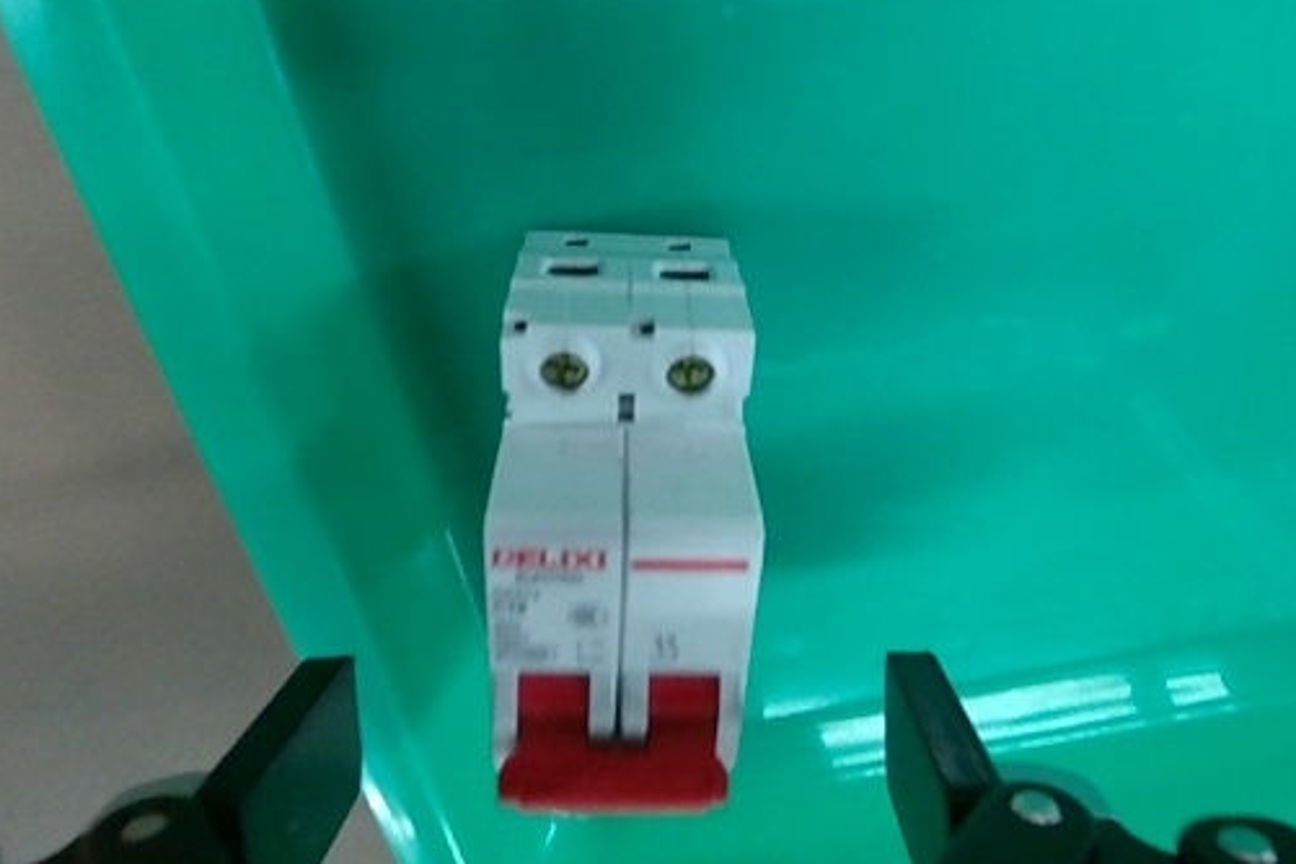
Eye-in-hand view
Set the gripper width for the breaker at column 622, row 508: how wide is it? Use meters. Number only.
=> 0.037
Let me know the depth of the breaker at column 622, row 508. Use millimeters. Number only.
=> 136
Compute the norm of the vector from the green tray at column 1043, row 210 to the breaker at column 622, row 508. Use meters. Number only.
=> 0.099
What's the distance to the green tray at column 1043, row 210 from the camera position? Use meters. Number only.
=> 0.183
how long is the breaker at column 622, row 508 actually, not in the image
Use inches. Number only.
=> 3.6
